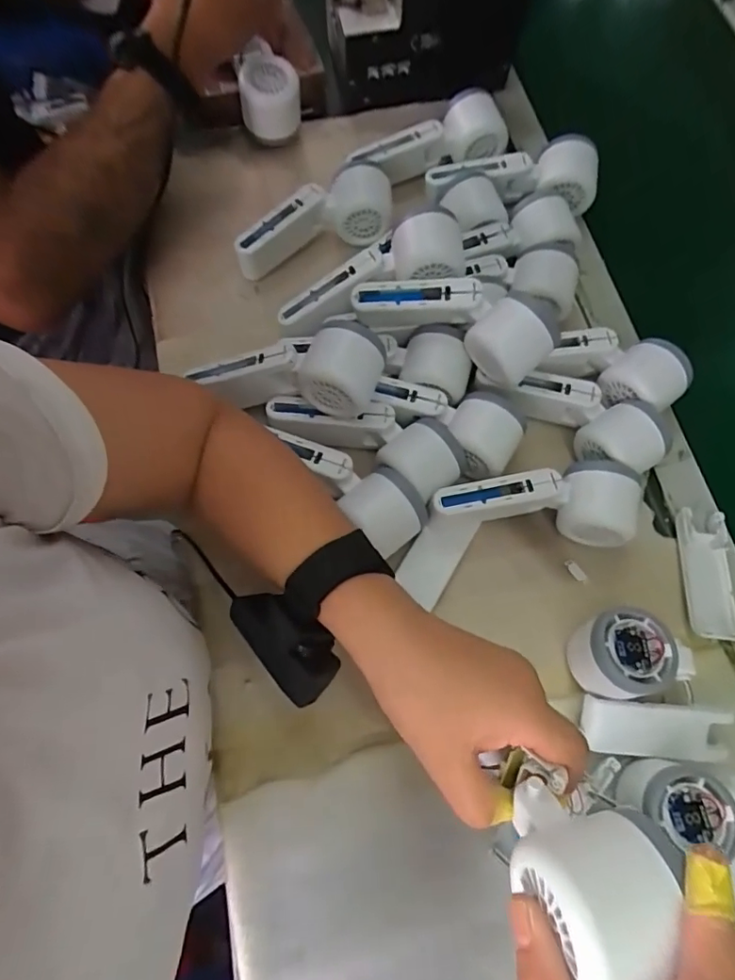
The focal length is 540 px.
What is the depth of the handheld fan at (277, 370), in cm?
43.5
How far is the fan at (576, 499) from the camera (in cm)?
43.6
